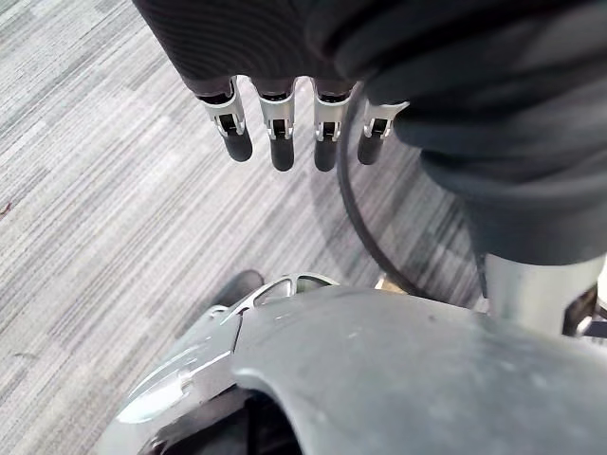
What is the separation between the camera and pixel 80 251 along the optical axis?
0.490 meters

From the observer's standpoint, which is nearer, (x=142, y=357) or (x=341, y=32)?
(x=341, y=32)

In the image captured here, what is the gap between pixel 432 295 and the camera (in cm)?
55.9

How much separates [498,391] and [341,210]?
0.510m

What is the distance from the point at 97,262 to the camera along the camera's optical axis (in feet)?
1.613

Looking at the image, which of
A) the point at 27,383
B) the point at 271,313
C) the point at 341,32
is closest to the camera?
the point at 341,32

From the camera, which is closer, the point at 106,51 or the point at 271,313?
the point at 271,313

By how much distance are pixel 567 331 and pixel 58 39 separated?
33.20 inches

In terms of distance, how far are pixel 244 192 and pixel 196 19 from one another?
0.495 meters

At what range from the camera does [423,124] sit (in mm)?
62

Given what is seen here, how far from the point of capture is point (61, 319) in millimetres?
467

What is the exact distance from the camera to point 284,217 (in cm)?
55.2

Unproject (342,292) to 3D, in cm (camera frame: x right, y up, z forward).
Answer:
(1.7, -3.0, 15.3)

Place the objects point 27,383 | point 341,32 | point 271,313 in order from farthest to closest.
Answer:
point 27,383
point 271,313
point 341,32

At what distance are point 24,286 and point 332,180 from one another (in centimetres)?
56.5

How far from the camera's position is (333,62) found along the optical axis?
0.074 metres

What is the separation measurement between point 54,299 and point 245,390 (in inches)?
21.62

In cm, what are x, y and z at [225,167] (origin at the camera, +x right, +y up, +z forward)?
(-16.9, 13.5, 55.6)

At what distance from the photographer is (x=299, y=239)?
0.546 metres

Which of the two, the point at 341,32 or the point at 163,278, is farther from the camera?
the point at 163,278

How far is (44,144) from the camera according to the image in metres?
0.511

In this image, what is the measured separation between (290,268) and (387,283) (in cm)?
18.9

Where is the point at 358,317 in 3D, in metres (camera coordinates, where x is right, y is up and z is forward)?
(0.017, -0.030, 0.105)
